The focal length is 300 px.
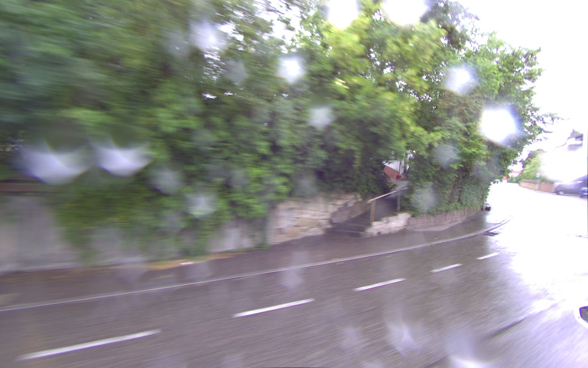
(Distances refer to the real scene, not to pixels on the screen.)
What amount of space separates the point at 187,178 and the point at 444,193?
34.1ft

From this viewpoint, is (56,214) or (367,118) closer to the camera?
(56,214)

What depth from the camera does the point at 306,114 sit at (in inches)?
290

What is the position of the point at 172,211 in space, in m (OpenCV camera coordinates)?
(-2.56, 0.50, 6.24)

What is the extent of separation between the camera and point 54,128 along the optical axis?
498cm

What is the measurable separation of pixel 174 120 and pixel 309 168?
4.20 m

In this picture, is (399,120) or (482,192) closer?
(399,120)

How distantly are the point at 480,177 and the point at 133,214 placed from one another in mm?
16133

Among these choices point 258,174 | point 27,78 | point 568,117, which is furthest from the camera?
point 568,117

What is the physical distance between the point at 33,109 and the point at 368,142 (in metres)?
6.93

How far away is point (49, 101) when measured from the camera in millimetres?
4612

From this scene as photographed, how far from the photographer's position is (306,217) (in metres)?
8.89

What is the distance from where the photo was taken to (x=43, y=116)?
183 inches

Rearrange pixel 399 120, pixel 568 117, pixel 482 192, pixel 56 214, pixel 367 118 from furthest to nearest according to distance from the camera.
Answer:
pixel 482 192 → pixel 568 117 → pixel 399 120 → pixel 367 118 → pixel 56 214

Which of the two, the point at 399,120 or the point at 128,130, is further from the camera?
the point at 399,120

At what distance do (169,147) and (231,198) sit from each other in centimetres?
175

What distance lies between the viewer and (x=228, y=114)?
6619 millimetres

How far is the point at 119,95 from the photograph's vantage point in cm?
503

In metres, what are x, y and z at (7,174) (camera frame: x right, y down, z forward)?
(-5.06, -0.20, 5.29)

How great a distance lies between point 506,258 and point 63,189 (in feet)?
30.1

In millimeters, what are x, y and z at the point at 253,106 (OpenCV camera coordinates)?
(-864, -1542, 6052)

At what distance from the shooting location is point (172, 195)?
6.18 m

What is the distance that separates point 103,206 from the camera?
18.6 feet
